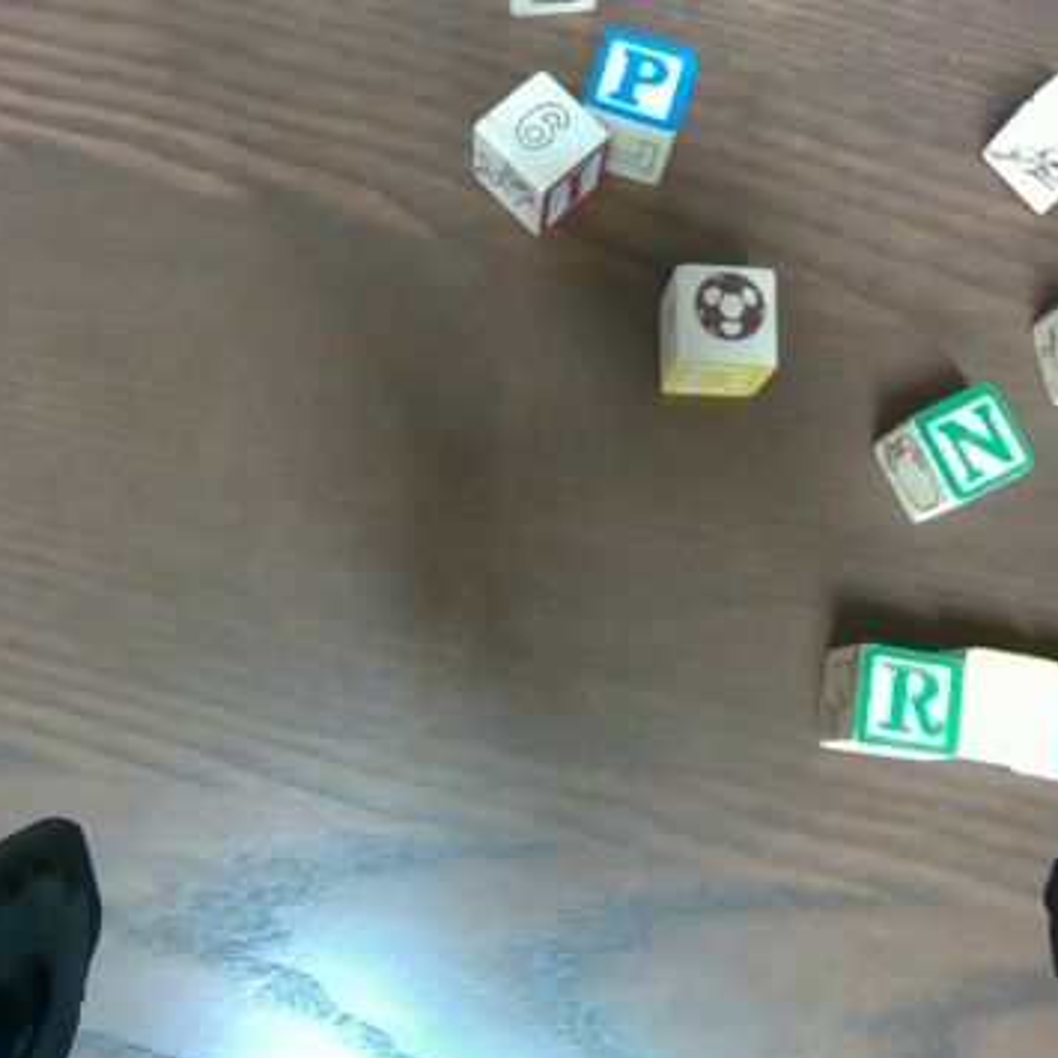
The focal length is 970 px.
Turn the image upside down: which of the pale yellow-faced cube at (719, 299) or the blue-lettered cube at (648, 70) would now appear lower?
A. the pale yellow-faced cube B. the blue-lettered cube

B. the blue-lettered cube

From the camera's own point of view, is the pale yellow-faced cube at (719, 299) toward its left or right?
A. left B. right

B. right

